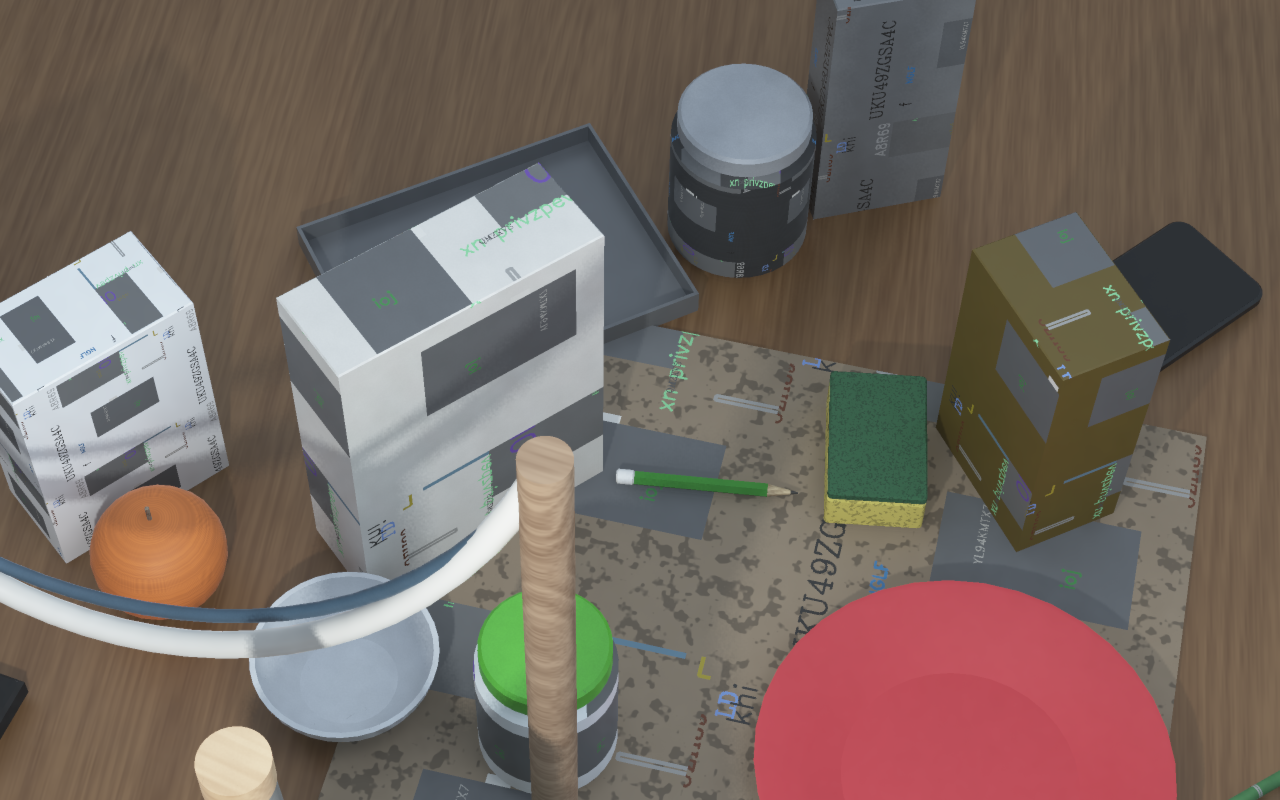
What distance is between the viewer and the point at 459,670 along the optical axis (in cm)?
129.2

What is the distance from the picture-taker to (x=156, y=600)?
126.9 cm

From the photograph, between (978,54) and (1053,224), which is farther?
(978,54)

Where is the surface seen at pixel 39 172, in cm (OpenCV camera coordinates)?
(-37.6, -14.2, 149.6)

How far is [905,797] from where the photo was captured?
124.8 cm

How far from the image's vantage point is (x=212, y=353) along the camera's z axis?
4.647ft

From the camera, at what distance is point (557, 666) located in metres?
0.960

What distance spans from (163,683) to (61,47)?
1.586ft

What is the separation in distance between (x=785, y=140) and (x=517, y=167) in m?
0.202

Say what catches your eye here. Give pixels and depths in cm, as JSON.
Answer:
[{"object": "pencil", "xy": [699, 483], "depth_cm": 135.6}]

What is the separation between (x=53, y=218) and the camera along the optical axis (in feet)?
4.837

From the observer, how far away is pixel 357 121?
1.525 metres

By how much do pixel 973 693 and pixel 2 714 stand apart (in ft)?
1.690

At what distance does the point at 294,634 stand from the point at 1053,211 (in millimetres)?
648

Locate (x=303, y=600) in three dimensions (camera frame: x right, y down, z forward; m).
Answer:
(-0.181, 0.108, 1.287)

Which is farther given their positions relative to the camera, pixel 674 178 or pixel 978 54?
pixel 978 54

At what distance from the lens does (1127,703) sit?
4.153 feet

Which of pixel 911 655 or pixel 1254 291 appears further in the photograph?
pixel 1254 291
